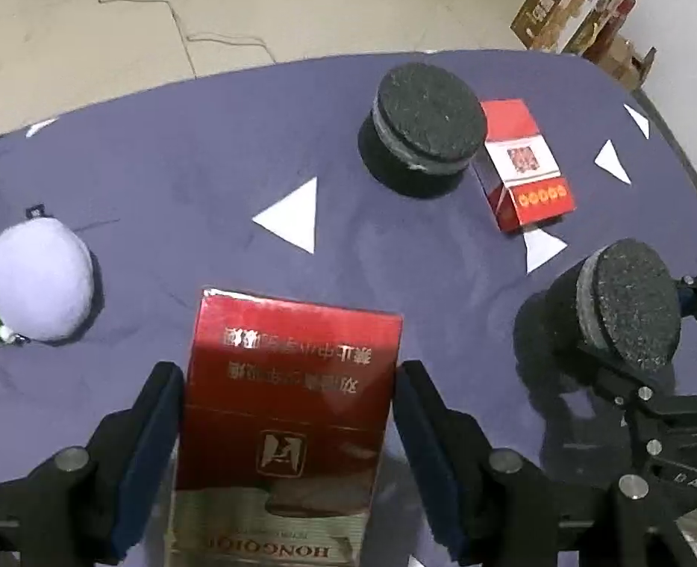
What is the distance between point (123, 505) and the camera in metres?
0.067

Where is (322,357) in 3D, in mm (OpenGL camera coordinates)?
(-6, -18, -110)

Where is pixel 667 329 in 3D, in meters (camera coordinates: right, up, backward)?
(0.163, -0.024, -0.189)

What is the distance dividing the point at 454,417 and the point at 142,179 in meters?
0.211

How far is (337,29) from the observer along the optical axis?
3.360 ft

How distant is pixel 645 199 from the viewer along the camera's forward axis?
350 mm

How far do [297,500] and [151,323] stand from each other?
0.139m

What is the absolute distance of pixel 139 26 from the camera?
856mm

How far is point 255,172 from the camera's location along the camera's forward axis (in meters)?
0.251

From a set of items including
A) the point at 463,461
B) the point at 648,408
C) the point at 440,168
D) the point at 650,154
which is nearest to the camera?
the point at 463,461

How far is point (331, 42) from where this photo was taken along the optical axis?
99.7cm

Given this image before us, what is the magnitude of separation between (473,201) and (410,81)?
0.089 m

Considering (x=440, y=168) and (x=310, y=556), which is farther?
(x=440, y=168)

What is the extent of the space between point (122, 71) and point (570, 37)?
46.89 inches

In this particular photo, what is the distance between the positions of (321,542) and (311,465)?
2.2 cm

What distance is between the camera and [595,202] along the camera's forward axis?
32.5 centimetres

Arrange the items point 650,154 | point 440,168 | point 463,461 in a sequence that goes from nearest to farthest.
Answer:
point 463,461 < point 440,168 < point 650,154

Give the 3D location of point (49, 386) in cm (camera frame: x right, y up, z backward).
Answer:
(-14.5, -5.3, -18.6)

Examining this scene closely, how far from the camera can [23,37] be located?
75.6 cm

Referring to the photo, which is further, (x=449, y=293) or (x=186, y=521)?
(x=449, y=293)

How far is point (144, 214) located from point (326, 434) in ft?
0.566

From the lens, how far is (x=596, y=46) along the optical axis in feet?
3.737
